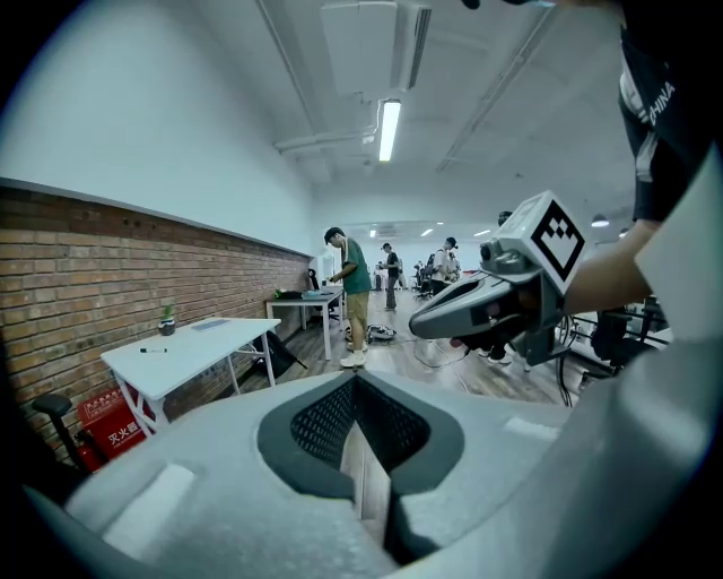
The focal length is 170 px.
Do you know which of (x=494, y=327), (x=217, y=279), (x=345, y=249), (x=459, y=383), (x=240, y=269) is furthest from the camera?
(x=345, y=249)

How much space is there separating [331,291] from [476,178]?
13.651ft

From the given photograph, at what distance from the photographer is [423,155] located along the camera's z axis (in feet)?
8.96

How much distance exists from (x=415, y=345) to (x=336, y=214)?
117.02 inches

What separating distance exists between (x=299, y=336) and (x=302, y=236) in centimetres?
174.2

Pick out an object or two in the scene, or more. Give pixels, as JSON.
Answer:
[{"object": "desk", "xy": [192, 345]}]

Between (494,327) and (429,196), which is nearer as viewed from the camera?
(494,327)

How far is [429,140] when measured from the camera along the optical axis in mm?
2297

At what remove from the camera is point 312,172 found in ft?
9.66

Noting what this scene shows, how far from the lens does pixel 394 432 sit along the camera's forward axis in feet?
0.23

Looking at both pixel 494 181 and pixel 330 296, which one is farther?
pixel 494 181

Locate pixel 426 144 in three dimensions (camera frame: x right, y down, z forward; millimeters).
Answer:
(1225, -2530, 2393)

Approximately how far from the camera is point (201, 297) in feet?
3.41

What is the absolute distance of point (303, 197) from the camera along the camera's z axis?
2.92 m

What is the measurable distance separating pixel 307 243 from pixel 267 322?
8.332 ft

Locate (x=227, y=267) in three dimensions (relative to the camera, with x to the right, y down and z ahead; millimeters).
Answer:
(-1185, -173, 1337)

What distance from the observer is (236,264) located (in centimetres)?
146.4

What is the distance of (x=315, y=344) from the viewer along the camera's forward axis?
2434 mm
